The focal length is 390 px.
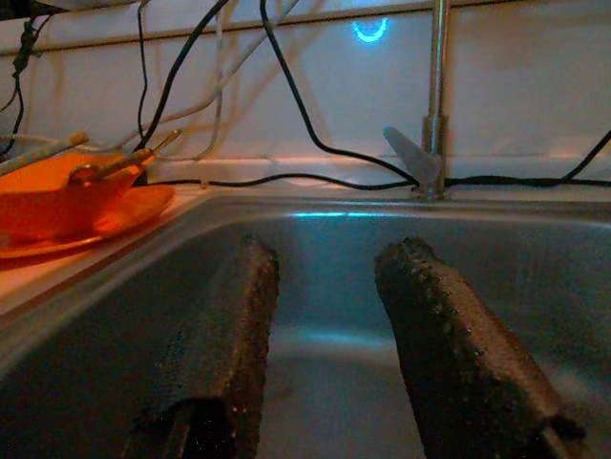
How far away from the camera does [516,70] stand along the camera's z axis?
0.382 metres

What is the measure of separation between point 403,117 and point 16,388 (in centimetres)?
40.7

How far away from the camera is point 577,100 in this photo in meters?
0.377

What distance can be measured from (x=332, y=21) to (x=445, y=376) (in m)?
0.433

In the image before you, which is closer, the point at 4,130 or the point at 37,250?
the point at 37,250

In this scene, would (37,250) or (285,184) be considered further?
(285,184)

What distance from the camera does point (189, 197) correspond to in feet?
1.567

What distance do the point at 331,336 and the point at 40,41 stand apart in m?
0.545

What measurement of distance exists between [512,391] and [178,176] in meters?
0.533

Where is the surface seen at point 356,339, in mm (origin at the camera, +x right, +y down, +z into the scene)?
(57, 129, 419)

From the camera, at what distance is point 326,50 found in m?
0.433

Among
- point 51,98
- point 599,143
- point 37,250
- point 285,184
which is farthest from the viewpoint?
point 51,98

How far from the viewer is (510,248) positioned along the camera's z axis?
346 millimetres

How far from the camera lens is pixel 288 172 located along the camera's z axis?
0.486m

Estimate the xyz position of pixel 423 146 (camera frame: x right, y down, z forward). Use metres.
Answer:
(0.125, -0.079, 0.401)

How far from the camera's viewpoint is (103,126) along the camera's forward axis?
1.793 feet

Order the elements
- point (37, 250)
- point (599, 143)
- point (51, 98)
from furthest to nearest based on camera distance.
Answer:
1. point (51, 98)
2. point (599, 143)
3. point (37, 250)

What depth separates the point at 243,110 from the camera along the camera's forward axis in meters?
0.489

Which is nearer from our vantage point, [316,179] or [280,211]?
[280,211]

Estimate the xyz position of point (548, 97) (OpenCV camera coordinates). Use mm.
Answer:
(246, -126, 383)

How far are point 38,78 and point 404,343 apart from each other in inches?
26.21

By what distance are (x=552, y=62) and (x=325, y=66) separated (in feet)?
0.756

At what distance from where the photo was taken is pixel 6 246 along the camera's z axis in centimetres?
32.8
